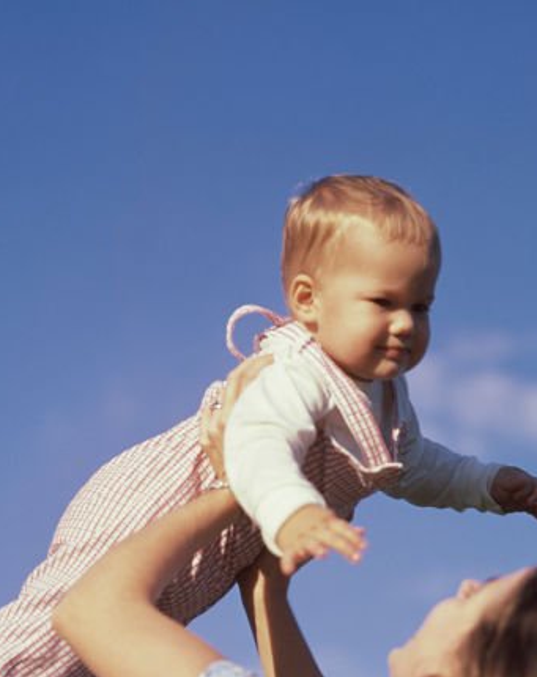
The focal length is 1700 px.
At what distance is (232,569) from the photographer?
3006mm

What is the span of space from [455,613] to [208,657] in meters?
0.30

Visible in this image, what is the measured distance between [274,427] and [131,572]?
0.73 meters

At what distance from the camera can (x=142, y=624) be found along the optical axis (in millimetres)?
2084

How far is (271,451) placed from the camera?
9.10 feet

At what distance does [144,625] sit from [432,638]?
0.36m

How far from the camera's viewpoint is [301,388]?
10.1ft

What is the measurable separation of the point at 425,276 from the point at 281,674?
1.06 m

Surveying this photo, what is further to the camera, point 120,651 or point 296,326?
point 296,326

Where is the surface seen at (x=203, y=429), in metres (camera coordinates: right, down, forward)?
(-0.12, 0.17, 3.14)

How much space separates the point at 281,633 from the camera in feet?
9.39

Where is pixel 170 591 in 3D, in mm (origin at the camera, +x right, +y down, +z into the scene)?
(-174, 448, 3001)

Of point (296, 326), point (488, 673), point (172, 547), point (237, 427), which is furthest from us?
point (296, 326)

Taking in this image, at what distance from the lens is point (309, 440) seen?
2961 millimetres

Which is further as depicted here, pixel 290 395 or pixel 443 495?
pixel 443 495

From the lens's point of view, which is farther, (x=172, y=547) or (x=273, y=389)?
(x=273, y=389)

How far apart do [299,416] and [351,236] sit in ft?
2.13

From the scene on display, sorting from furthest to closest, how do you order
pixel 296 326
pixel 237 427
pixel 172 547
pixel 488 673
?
pixel 296 326, pixel 237 427, pixel 172 547, pixel 488 673

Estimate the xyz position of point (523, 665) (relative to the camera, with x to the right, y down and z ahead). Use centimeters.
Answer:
(29, 37, 192)

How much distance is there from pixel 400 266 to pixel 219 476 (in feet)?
2.00

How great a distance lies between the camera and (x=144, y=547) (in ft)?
7.39

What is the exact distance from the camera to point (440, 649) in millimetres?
2009

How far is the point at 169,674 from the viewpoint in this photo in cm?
201
